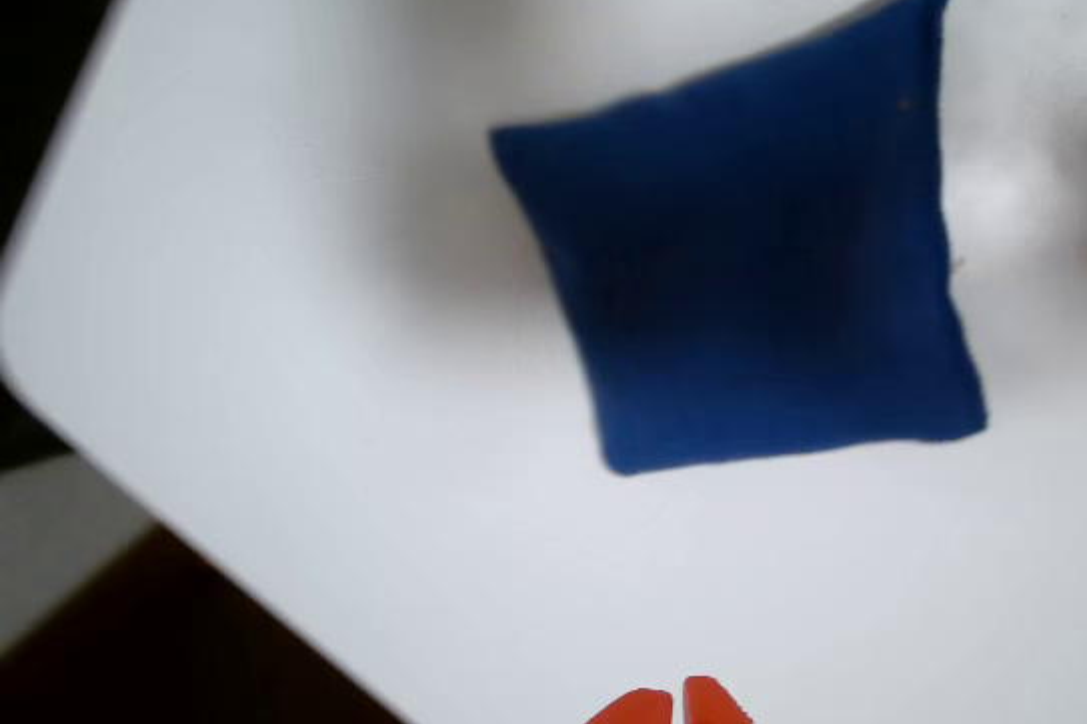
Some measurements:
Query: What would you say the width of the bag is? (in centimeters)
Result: Around 11.2 cm.
